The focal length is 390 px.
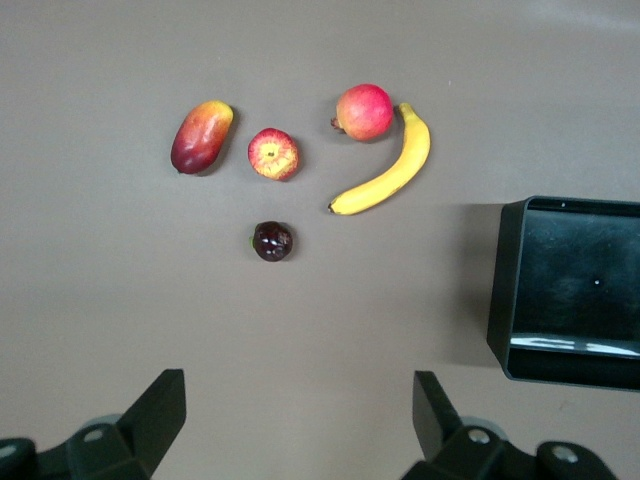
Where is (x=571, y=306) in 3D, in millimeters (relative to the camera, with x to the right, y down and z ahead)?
(378, 95, 585)

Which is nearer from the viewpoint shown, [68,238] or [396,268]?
[396,268]

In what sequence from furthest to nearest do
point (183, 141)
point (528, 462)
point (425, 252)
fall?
1. point (425, 252)
2. point (183, 141)
3. point (528, 462)

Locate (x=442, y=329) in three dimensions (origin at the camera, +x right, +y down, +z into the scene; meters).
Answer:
(0.188, 0.134, 0.609)

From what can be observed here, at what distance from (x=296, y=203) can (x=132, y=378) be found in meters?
0.42

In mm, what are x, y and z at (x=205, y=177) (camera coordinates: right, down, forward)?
(-187, -106, 616)

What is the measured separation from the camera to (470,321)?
60.4 centimetres

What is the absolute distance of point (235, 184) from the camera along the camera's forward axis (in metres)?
0.61

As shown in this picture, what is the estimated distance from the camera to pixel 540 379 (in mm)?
487

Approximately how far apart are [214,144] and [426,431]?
1.715 feet

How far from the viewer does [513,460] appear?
3.99 inches

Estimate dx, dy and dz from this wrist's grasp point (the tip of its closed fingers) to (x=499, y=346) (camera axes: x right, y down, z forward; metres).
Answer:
(0.253, 0.079, 0.367)

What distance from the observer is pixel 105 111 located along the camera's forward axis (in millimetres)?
618

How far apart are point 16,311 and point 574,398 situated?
93.9 cm

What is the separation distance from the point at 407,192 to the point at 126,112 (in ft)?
1.52

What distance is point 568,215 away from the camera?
0.57m

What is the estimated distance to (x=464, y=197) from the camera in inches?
23.02

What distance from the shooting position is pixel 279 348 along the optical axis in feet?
2.09

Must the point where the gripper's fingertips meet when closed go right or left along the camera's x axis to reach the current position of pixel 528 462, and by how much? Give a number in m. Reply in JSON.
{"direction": "right", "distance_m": 0.064}

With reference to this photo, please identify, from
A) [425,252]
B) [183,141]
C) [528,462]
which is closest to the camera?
[528,462]

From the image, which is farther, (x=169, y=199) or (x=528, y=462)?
(x=169, y=199)

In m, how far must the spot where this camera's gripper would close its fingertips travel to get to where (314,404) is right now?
0.52

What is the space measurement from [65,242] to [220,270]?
0.891 feet

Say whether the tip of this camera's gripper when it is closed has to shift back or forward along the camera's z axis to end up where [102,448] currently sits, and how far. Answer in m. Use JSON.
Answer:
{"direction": "back", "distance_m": 0.066}

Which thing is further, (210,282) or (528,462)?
(210,282)

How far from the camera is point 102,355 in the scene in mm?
665

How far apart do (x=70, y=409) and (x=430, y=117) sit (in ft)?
2.57
